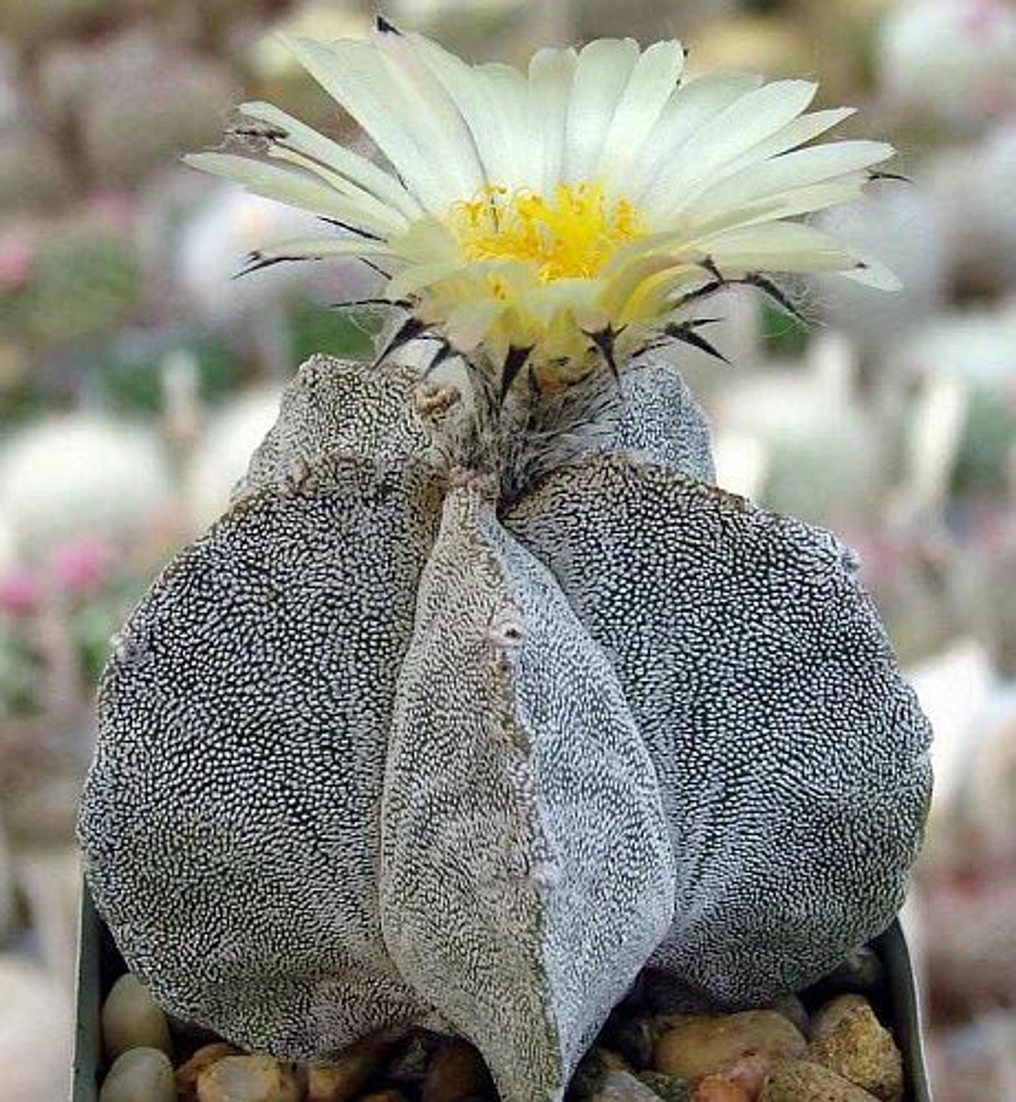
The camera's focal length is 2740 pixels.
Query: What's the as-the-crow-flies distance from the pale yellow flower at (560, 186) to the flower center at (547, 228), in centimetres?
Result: 0.5 centimeters.
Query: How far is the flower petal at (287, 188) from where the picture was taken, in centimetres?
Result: 20.8 centimeters.
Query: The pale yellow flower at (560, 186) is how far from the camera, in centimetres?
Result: 22.1 centimeters.
